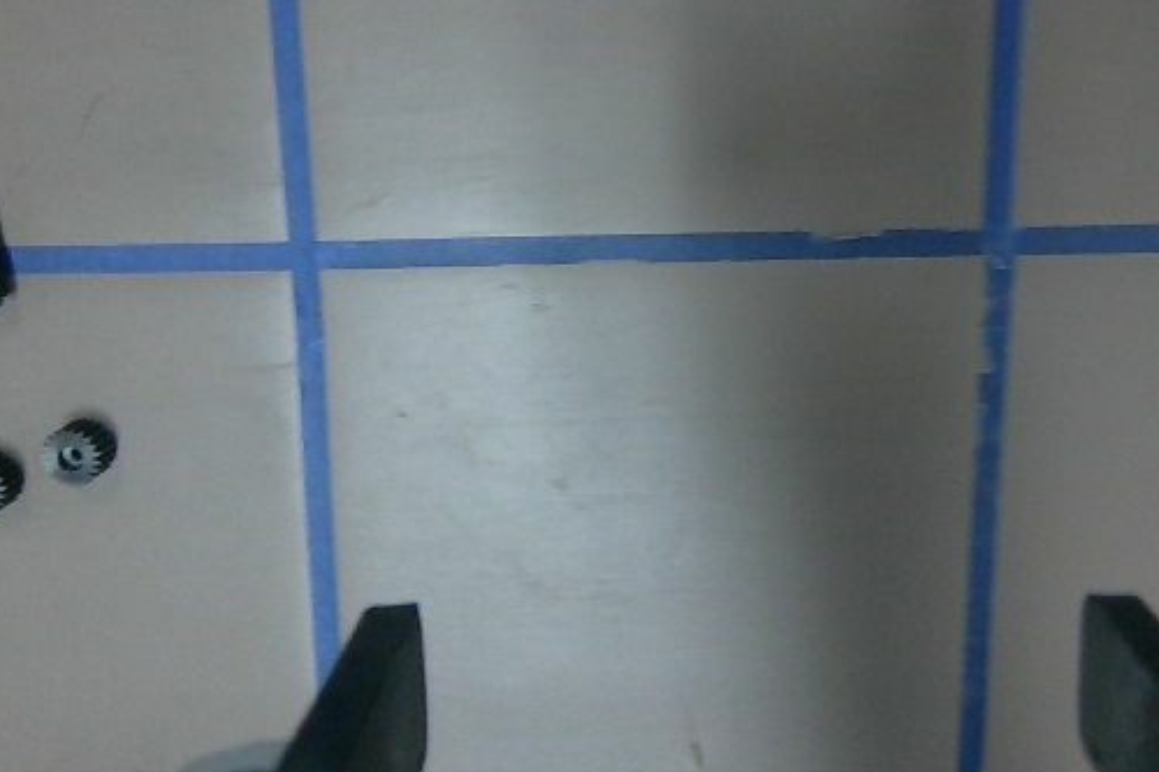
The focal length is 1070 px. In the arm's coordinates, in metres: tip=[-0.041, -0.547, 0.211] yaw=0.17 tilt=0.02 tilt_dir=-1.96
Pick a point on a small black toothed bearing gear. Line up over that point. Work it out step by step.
Small black toothed bearing gear: at (77, 450)
Spot straight below the gripper: (708, 318)
Offset right in the image ≈ -0.228 m
Offset up in the image ≈ -0.045 m
Image right, in the arm's axes = (cos(yaw), sin(yaw)) = (cos(0.17), sin(0.17)) = (0.986, 0.169)
Image up, in the arm's axes = (-sin(yaw), cos(yaw)) = (-0.169, 0.986)
Move = offset right · image right + offset up · image up = -0.228 · (0.986, 0.169) + (-0.045) · (-0.169, 0.986) = (-0.217, -0.083) m
Target = tip + move = (-0.041, -0.547) + (-0.217, -0.083) = (-0.258, -0.630) m
Length of the move = √((-0.217)² + (-0.083)²) = 0.232 m
Lined up to begin with (within 0.02 m)? 0.232 ≥ 0.02, so no
